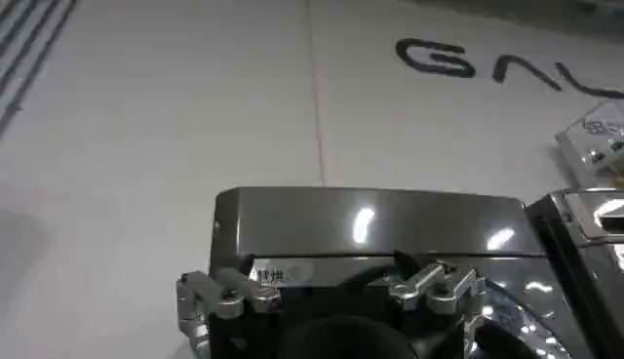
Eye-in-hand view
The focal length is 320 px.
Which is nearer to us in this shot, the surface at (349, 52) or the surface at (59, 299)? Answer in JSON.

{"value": "surface at (59, 299)"}

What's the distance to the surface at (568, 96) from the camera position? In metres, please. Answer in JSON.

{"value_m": 2.65}

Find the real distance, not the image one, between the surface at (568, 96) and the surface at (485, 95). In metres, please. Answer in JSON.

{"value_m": 0.89}

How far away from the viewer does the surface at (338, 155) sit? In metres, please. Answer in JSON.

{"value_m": 1.71}

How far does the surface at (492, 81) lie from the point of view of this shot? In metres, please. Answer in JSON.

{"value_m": 2.51}

